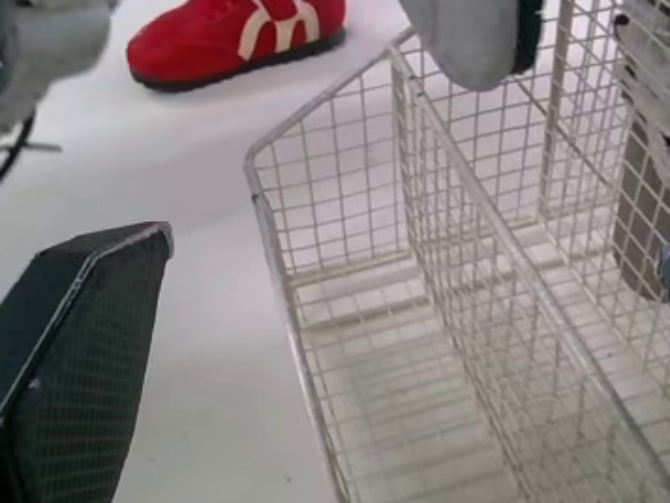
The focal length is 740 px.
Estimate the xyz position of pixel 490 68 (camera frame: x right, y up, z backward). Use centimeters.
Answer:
(4.6, 5.4, -21.3)

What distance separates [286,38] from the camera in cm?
52.6

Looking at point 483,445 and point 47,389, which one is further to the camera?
point 483,445

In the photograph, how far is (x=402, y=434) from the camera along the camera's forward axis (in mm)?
291

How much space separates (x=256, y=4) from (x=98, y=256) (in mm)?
469

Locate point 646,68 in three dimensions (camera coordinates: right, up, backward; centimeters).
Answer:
(10.1, 6.0, -23.1)

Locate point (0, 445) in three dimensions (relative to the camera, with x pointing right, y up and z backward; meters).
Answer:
(-0.027, -0.016, -0.061)

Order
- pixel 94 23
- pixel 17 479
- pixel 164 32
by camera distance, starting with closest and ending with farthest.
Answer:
pixel 17 479 < pixel 94 23 < pixel 164 32

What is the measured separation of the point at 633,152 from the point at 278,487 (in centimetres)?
19.1

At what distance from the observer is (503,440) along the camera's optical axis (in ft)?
0.92

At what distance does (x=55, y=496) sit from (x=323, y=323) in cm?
27.4

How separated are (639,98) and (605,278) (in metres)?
0.11

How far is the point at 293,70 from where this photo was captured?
1.681 ft

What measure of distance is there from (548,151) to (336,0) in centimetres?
24.1

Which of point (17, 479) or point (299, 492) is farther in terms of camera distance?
point (299, 492)

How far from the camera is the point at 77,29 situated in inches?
9.79

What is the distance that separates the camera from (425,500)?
0.27m

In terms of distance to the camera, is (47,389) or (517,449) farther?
(517,449)

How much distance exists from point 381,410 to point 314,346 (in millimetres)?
47

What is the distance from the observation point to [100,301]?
78 mm

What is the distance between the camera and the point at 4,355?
0.218ft

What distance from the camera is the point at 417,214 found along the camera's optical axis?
36.1 cm

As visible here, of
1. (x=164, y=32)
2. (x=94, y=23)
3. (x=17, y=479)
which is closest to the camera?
(x=17, y=479)
